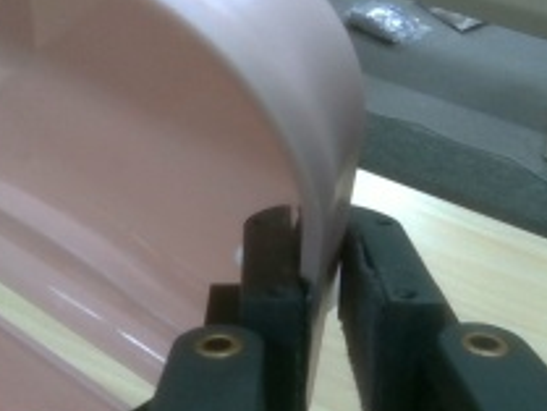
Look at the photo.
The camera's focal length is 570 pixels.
**Question:** How far is the point at (100, 378) from where the picture was taken in centimeters?
**Answer:** ~33.3 centimeters.

**Question:** Out of the point at (213, 383) and the point at (448, 250), which one is the farther away?
**Answer:** The point at (448, 250).

**Question:** Along the viewing direction, how far away is the point at (527, 289) in centimeters?
**Answer:** ~41.1 centimeters.

**Question:** The point at (529, 108) is how far from the point at (404, 95) in centimeters?
**Answer:** ~35.9 centimeters.

**Question:** Estimate the distance from the camera to the point at (372, 14). I need it in centimeters.
**Answer:** ~180.4 centimeters.

